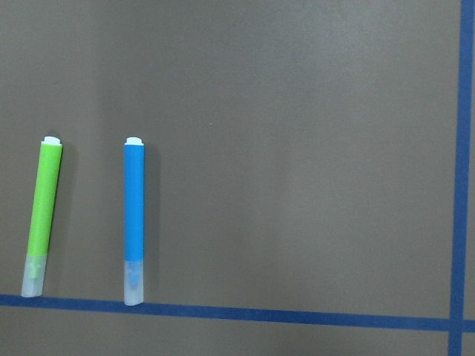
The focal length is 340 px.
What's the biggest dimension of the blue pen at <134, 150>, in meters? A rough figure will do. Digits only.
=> 0.13
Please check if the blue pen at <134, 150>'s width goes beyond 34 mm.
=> No.
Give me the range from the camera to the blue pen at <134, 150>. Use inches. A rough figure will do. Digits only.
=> 11
